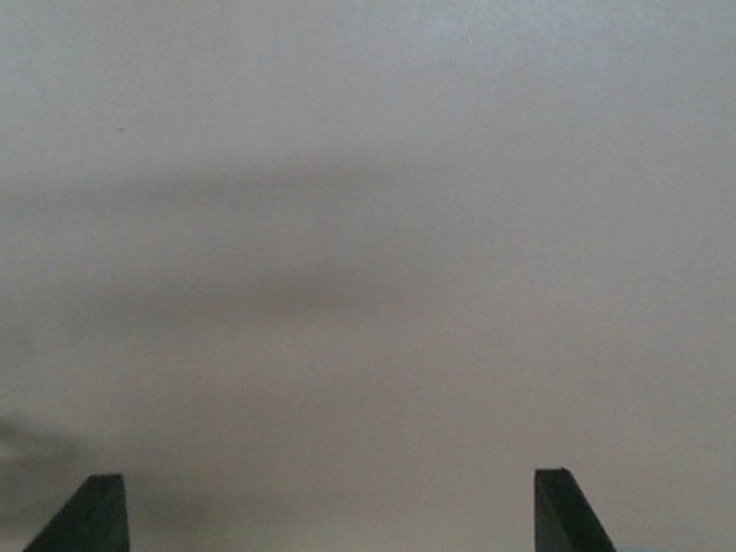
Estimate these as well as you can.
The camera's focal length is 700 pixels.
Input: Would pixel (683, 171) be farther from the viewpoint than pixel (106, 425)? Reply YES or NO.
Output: NO
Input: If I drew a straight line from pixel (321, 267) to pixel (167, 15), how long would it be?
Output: 250mm
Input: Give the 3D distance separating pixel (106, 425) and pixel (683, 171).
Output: 577mm
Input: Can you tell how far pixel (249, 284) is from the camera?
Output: 628mm
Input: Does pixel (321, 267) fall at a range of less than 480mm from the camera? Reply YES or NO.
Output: NO
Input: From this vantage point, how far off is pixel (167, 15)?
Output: 564mm
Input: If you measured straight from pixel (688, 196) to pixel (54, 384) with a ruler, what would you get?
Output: 603mm
